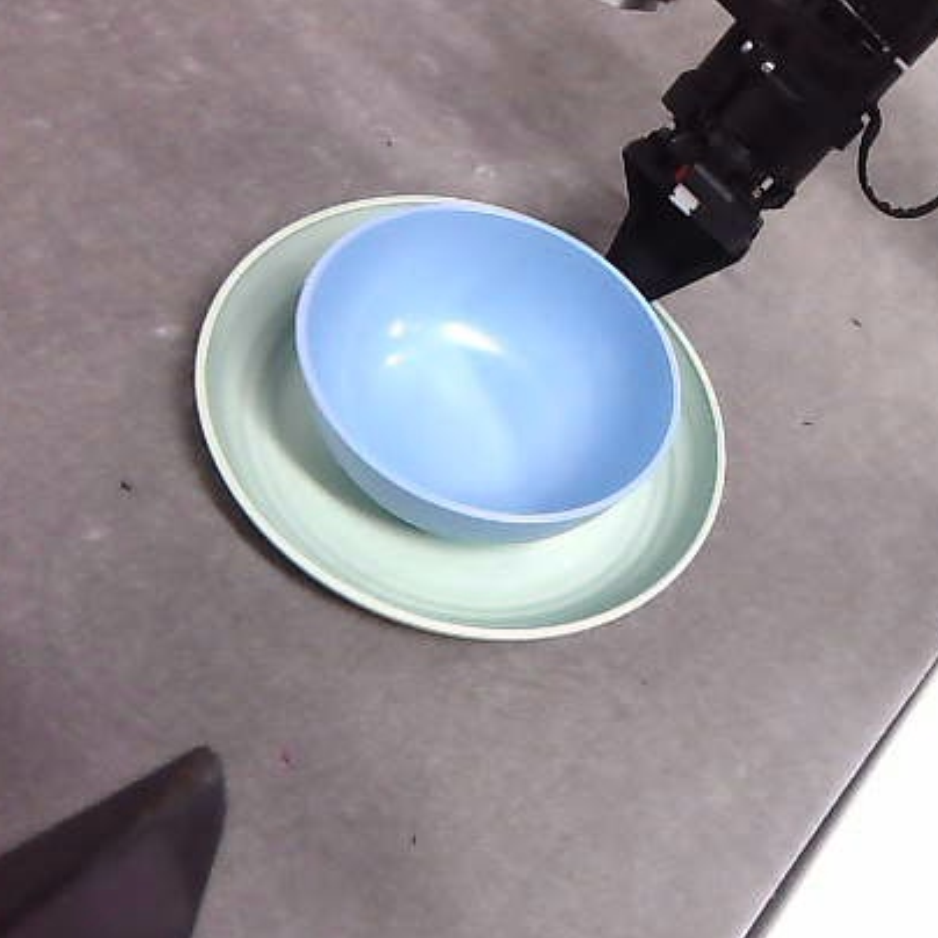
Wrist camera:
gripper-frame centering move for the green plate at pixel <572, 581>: left: 2 centimeters, down: 9 centimeters
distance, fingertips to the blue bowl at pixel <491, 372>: 32 centimeters
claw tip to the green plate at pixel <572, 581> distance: 27 centimeters
